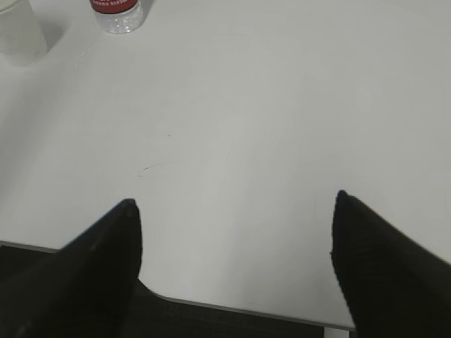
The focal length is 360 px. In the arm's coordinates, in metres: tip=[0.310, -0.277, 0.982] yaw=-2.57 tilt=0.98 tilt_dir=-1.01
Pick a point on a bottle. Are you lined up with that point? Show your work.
Bottle: at (114, 4)
Spot straight below the gripper: (231, 314)
Error right in the picture ~ -0.147 m
Error up in the picture ~ 0.366 m
Picture right, in the arm's axes = (cos(yaw), sin(yaw)) = (cos(-2.57), sin(-2.57)) = (-0.841, -0.541)
Picture up, in the arm's axes = (-sin(yaw), cos(yaw)) = (0.541, -0.841)
Move = error right * picture right + error up * picture up = -0.147 * (-0.841, -0.541) + 0.366 * (0.541, -0.841) = (0.322, -0.228) m
New position = tip + move = (0.310, -0.277) + (0.322, -0.228) = (0.632, -0.505) m
Distance to move = sqrt(0.322**2 + (-0.228)**2) = 0.395 m
Lined up (within 0.02 m)? 0.395 >= 0.02, so no
